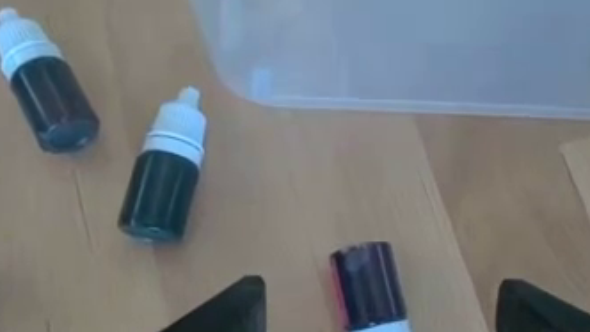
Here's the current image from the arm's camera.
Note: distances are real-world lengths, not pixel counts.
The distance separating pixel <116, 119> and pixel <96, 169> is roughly 1.8 cm.
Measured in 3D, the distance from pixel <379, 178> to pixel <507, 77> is 5.0 cm.
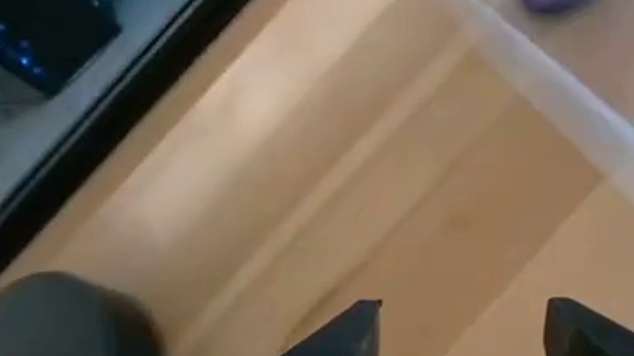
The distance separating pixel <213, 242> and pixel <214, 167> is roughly 4.5 cm.
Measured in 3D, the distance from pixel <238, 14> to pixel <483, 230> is 22.6 cm.
